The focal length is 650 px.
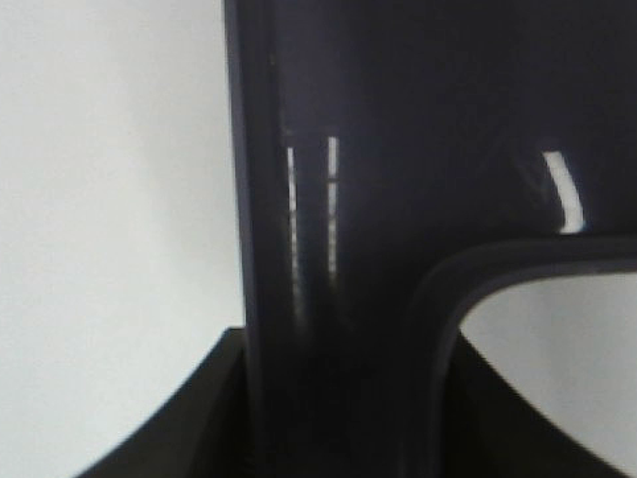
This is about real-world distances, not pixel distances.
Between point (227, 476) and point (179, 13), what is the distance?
13.2 cm

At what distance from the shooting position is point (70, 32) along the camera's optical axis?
187mm

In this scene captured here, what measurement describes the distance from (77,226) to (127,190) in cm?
2.0

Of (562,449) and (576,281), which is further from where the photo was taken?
(576,281)

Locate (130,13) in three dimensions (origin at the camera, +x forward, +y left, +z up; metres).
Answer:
(0.183, 0.053, 0.064)

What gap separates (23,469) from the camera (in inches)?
9.04

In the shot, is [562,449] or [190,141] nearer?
[562,449]

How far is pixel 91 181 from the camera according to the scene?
0.651 ft

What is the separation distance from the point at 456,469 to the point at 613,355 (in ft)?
0.364

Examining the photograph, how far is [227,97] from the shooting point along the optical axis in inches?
7.27

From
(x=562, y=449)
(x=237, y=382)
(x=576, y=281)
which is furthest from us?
(x=576, y=281)

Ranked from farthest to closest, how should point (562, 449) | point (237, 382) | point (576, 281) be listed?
point (576, 281) > point (237, 382) > point (562, 449)

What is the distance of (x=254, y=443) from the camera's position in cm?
11.5

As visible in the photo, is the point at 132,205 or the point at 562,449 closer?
the point at 562,449

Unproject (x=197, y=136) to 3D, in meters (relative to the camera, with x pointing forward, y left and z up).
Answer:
(0.190, 0.035, 0.030)

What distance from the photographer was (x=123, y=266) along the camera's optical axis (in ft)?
0.671

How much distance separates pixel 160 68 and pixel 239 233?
0.053m

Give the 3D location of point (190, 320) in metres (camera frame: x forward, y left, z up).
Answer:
(0.206, 0.040, -0.025)

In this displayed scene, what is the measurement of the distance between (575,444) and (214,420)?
45mm

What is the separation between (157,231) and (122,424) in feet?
0.220

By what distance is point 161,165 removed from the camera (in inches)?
7.64

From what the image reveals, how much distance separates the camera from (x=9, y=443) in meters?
0.228

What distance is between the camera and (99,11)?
0.605ft
